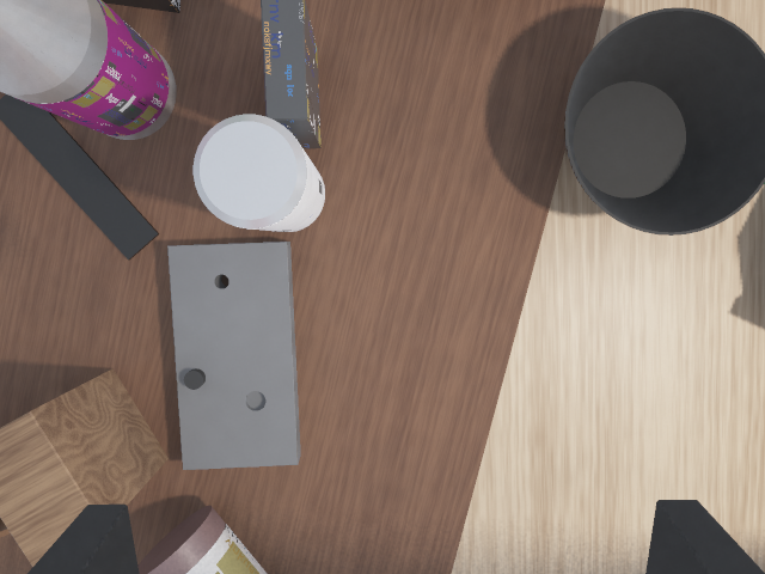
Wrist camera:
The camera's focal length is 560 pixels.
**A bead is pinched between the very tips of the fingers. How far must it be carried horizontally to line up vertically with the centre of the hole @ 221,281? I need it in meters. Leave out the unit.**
0.104

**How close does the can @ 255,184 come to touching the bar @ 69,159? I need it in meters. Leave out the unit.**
0.067

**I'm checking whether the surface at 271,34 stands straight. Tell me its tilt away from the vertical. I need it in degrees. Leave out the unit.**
90

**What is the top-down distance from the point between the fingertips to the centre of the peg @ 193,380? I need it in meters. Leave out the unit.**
0.125

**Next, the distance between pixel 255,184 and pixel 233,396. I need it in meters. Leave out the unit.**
0.180

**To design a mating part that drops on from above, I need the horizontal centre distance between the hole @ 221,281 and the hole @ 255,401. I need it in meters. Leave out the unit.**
0.085

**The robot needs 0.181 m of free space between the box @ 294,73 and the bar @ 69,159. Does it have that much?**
nope

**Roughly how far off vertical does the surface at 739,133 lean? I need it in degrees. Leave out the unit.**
24

